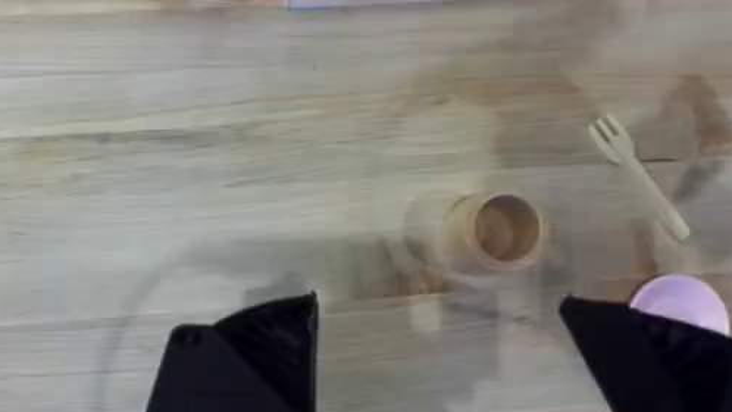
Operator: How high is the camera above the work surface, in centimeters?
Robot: 40.0 cm
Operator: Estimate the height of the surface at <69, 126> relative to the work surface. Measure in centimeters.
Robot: 0.0 cm
